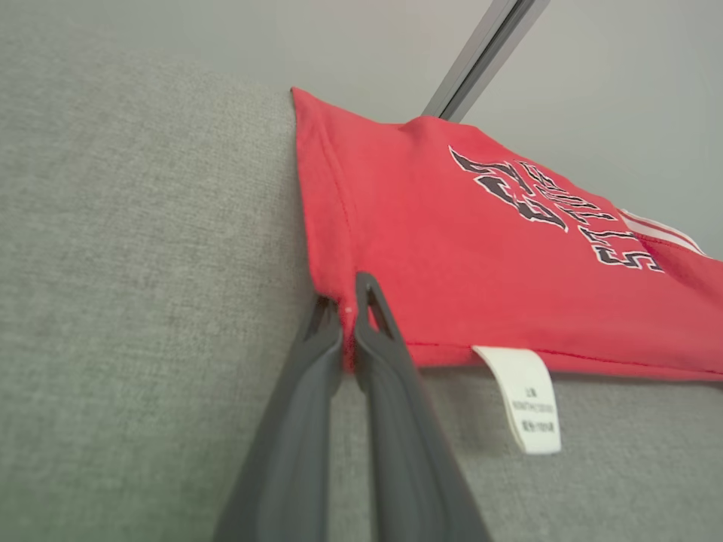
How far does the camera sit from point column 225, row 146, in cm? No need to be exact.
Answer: ~16 centimetres
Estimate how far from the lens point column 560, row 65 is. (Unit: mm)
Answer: ~496 millimetres
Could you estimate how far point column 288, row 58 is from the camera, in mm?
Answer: ~474 millimetres
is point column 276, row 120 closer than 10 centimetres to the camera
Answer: no
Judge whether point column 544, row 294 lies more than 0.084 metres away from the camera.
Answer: yes
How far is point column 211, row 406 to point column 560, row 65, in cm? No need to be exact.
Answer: ~60 centimetres
